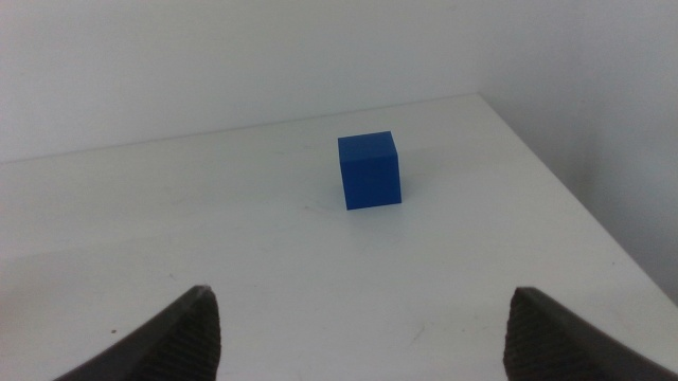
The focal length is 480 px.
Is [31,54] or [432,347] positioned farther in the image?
[31,54]

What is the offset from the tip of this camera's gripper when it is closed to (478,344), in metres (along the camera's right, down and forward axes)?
(0.078, 0.063, 0.174)

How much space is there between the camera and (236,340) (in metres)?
0.32

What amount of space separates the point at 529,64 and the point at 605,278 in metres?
0.37

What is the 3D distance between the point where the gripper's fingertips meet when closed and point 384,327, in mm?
206

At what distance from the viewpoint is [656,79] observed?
47.8cm

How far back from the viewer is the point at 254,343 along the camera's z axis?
0.32 metres

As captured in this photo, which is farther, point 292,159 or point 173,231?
point 292,159

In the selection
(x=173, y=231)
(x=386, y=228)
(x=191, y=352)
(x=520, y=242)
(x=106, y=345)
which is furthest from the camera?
(x=173, y=231)

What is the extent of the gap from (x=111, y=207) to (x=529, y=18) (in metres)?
0.53

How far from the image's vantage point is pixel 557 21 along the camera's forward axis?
1.942 ft

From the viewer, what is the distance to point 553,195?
41.9 centimetres

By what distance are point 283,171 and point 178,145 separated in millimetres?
176

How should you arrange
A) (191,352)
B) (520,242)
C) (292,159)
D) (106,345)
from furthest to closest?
(292,159), (520,242), (106,345), (191,352)

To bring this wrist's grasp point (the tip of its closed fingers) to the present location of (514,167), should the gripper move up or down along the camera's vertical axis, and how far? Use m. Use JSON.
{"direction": "up", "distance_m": 0.053}

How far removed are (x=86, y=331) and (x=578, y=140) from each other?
615 mm

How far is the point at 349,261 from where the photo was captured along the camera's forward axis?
0.38 metres

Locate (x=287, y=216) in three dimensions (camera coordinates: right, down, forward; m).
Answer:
(-0.048, 0.025, 0.443)

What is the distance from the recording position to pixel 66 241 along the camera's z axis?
0.45 m

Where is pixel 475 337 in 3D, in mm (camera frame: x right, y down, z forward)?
(84, 91, 298)

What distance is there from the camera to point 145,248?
42.5cm

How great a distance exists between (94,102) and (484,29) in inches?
19.67

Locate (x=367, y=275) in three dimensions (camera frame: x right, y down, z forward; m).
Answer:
(0.021, 0.065, 0.360)

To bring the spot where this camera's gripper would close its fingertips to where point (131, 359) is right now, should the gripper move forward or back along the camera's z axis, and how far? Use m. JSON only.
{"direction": "back", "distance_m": 0.038}

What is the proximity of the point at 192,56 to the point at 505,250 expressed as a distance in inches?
17.22

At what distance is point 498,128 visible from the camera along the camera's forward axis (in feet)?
1.79
